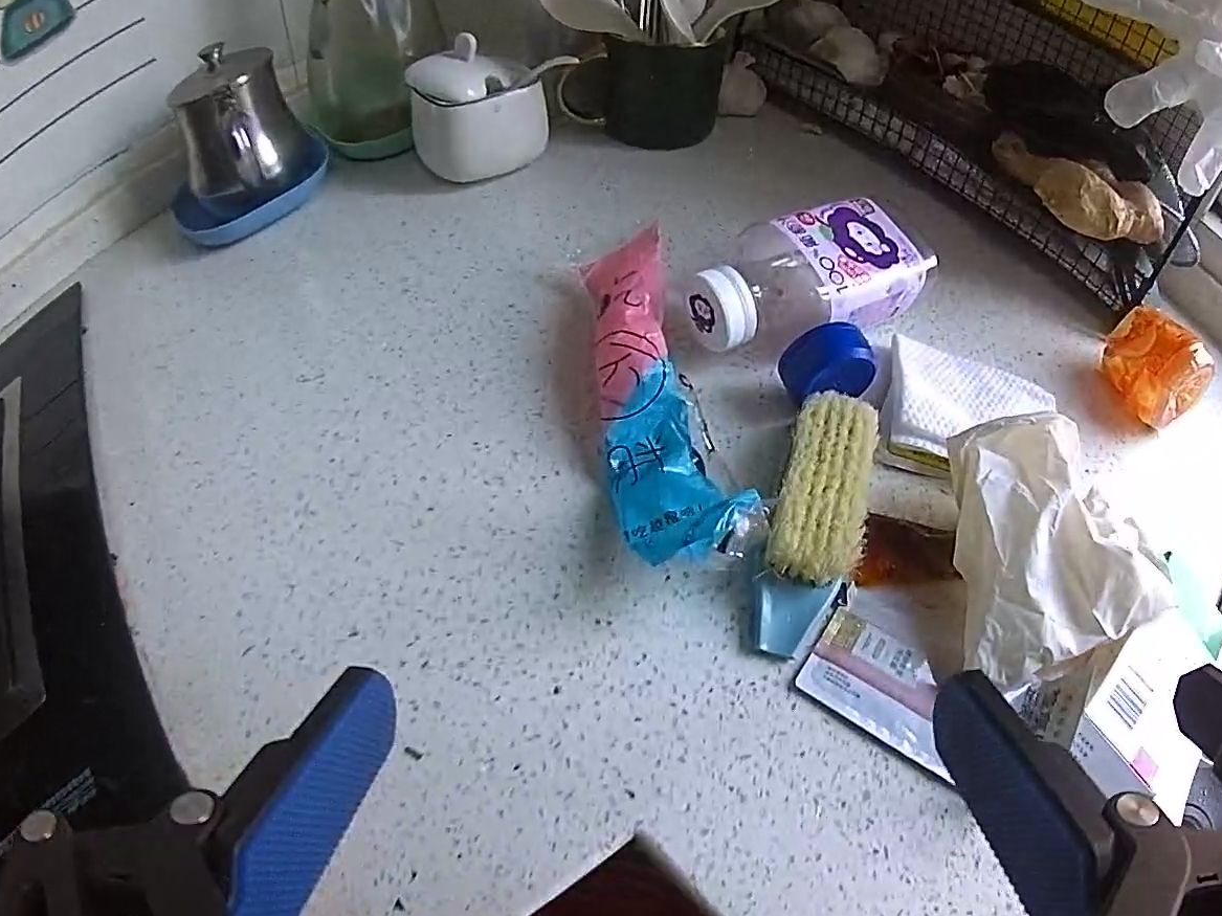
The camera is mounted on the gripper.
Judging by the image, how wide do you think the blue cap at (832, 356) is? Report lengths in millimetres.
28 millimetres.
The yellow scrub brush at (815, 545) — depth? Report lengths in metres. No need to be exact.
0.23 metres.
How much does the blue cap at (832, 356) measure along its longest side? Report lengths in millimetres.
42 millimetres.
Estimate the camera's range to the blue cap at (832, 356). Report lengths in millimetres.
260 millimetres.
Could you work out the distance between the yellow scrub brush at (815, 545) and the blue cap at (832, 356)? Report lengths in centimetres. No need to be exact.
8 centimetres.
